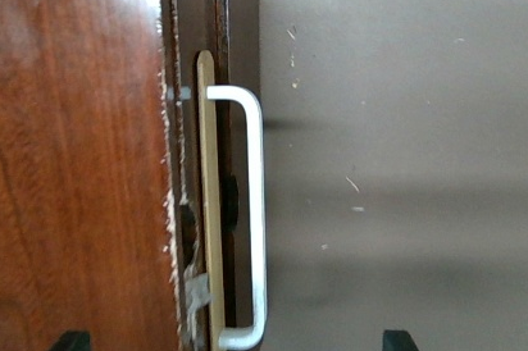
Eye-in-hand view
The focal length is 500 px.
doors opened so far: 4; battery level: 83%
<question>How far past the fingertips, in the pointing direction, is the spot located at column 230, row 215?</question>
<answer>0.169 metres</answer>
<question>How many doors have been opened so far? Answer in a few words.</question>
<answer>4 doors</answer>
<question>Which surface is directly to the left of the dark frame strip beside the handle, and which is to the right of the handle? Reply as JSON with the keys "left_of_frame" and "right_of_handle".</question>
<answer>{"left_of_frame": "reddish-brown wood-look panel", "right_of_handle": "plain grey surface"}</answer>
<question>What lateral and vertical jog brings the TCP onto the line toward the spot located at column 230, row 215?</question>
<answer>left by 0.015 metres / up by 0.007 metres</answer>
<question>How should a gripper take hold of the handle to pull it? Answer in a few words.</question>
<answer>Grip the long straight bar</answer>
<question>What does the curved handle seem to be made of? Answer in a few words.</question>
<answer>Silvery metal</answer>
